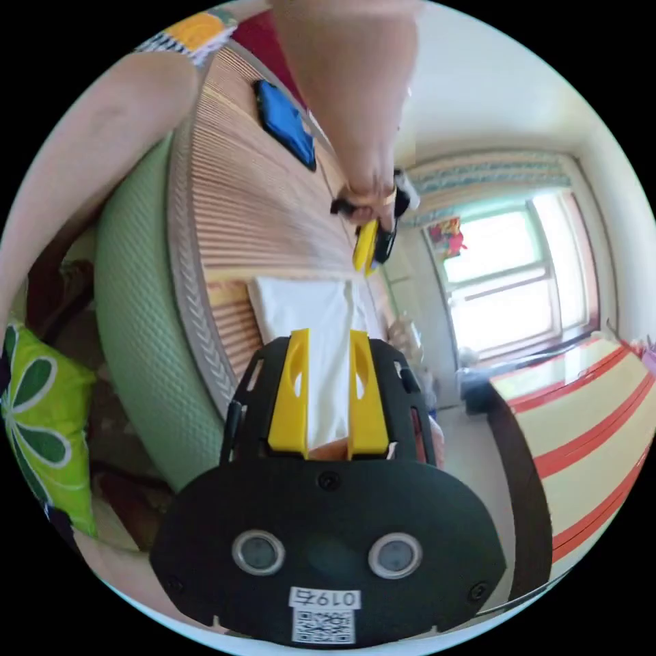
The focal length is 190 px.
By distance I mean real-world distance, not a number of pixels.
how far apart point x=467, y=436 and point x=493, y=380
Tell me briefly.
Answer:
~3.0 feet
From this vantage point, how far off is point x=326, y=270? Tell me briefly.
Answer:
It's roughly 1.9 feet from the lens.
distance point x=404, y=281 and point x=253, y=207
Tell me briefly.
Answer:
Straight line: 8.2 feet.
